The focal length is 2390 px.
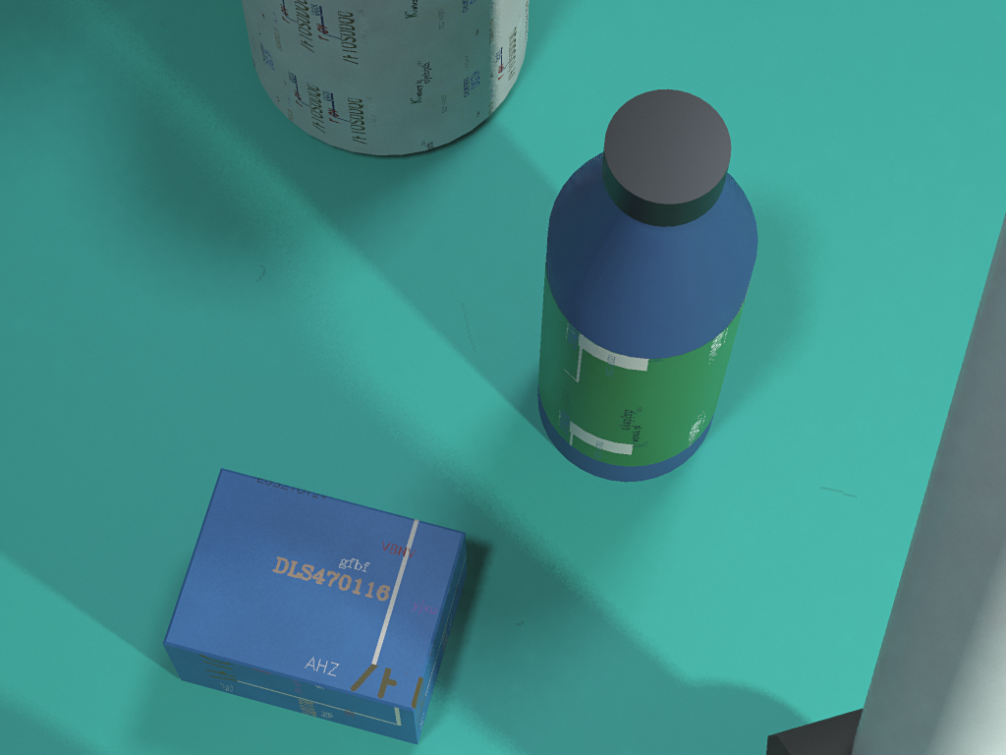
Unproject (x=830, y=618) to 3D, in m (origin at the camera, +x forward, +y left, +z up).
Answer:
(0.702, -0.096, -0.071)

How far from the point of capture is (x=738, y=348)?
0.73 m

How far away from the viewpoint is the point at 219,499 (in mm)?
666

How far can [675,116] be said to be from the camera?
1.856ft

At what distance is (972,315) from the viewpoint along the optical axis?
73.6cm

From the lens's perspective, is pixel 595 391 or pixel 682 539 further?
pixel 682 539

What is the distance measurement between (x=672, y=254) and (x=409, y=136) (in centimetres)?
17.4

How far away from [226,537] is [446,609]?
6.4 cm

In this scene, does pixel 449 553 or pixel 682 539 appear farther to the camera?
pixel 682 539

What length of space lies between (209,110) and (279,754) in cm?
20.8

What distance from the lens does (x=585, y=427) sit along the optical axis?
682 millimetres

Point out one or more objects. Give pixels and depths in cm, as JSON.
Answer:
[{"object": "bottle", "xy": [643, 290], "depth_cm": 59.2}]

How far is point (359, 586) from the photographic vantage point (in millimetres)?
658

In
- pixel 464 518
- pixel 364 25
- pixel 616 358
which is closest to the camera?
pixel 616 358

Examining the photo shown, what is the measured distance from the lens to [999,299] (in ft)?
1.06

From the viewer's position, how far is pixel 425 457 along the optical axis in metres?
0.72

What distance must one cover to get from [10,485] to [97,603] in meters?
0.05

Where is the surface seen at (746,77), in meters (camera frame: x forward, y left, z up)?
(0.764, -0.078, 0.096)
